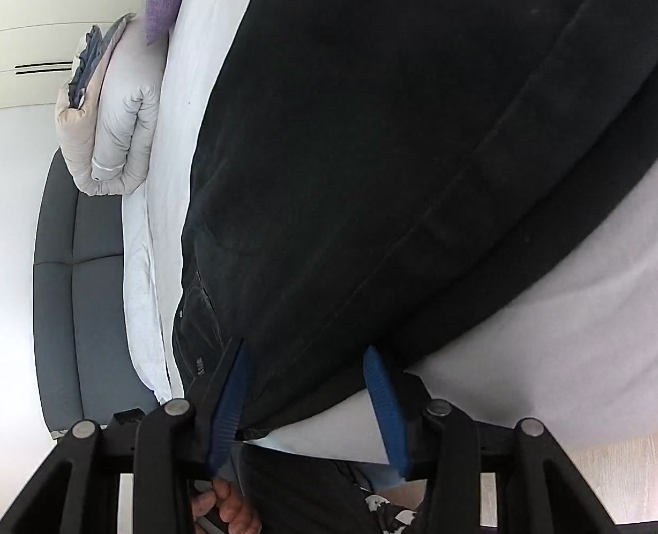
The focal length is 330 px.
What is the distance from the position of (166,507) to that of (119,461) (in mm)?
23

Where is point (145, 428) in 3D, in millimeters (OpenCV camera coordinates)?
(-38, 35, 56)

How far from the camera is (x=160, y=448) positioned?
0.05 metres

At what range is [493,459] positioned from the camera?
2.21 inches

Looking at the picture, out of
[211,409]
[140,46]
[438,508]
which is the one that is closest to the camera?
[438,508]

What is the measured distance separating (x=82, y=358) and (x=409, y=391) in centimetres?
132.6

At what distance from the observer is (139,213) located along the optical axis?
3.141ft

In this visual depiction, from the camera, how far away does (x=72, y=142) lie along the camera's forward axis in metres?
0.65

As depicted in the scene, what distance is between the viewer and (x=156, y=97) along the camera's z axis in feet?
2.15

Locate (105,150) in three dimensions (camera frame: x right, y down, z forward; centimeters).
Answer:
(-61.7, -32.6, 71.9)

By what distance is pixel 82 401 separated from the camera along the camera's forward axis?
890 millimetres

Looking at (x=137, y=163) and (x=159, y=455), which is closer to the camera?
(x=159, y=455)

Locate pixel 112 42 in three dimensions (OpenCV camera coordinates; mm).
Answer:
(-588, -626, 599)

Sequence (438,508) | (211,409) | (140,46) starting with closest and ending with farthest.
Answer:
(438,508) → (211,409) → (140,46)

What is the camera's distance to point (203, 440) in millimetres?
58

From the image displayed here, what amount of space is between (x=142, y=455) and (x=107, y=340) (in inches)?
50.13

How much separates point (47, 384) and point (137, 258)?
2.213 ft

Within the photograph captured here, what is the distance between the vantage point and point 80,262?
1.07 metres

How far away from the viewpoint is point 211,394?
0.242 ft

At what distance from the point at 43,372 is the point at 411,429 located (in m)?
1.41

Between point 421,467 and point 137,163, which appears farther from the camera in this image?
point 137,163

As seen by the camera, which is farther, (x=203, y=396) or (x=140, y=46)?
(x=140, y=46)
